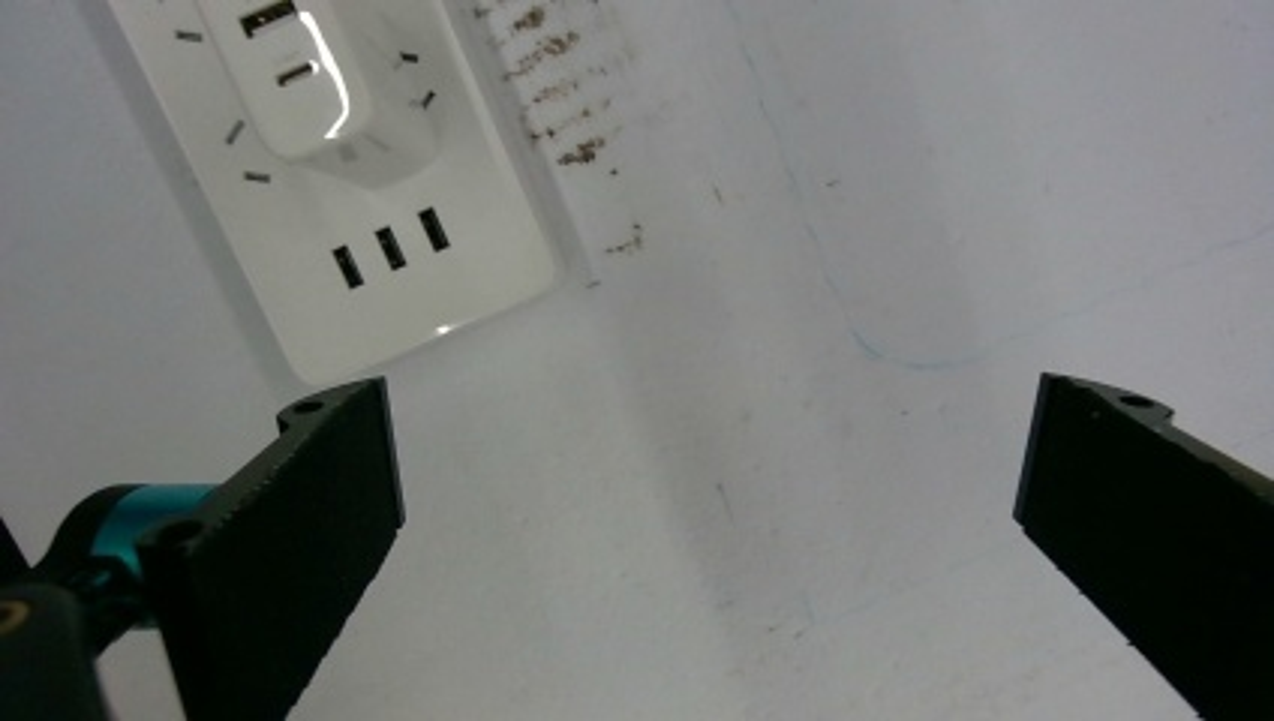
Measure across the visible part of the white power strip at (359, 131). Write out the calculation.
Real span: about 8.5 cm
Edges: (208, 199), (477, 79)
Apparent span = sqrt((477 - 208)^2 + (199 - 79)^2) = 295 px
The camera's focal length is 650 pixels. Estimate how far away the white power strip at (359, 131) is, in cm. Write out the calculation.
Distance from the camera = focal length * real span / apparent span = 650 * 8.5 / 295 = 18.7 cm
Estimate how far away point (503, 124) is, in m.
0.21
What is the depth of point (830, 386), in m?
0.23
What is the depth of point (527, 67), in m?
0.21
